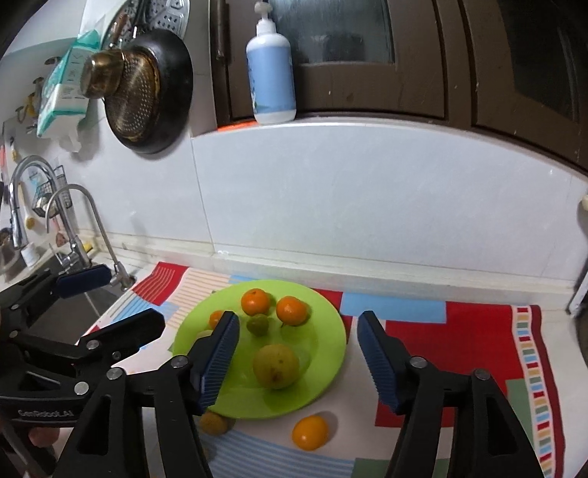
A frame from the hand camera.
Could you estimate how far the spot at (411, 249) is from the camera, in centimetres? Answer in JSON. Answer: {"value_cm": 30}
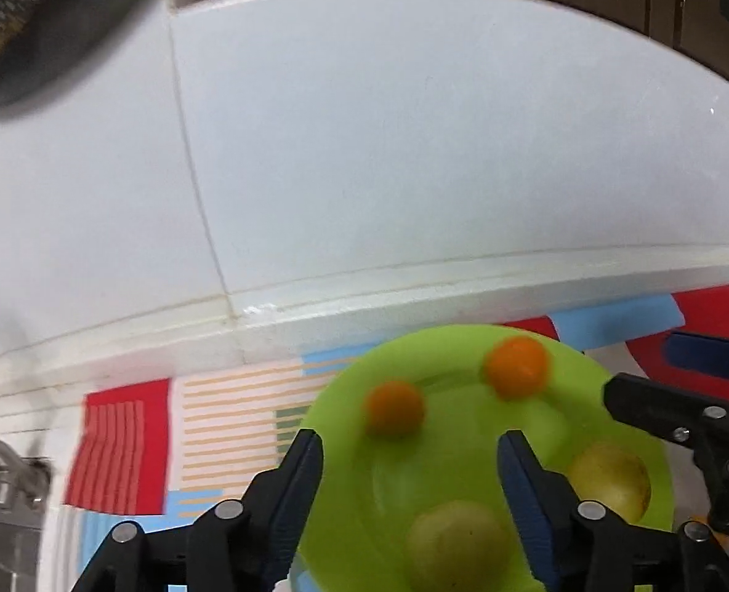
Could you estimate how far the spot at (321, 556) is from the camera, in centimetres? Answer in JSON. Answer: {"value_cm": 15}
